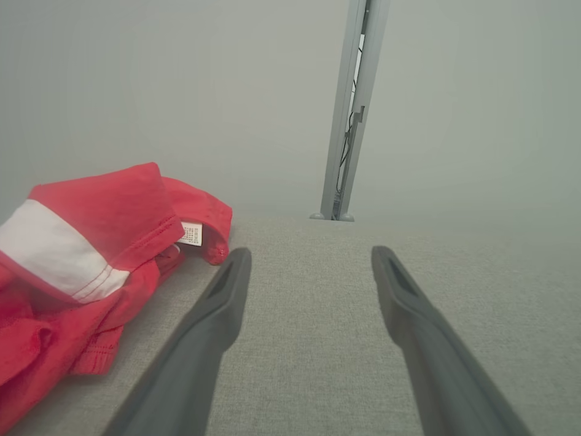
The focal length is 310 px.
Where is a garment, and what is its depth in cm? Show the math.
Position in the image: (34, 299)
Endpoints: (1, 225), (109, 365)
Size in pixels = √((109 − 1)² + (365 − 225)²) = 177 px
Physical size ≈ 11.1 cm
Distance = focal length × physical size / size in pixels = 310 × 11.1 / 177 = 19.4 cm
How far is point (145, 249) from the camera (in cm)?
23.2
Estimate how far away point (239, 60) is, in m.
0.576
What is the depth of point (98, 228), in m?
0.206
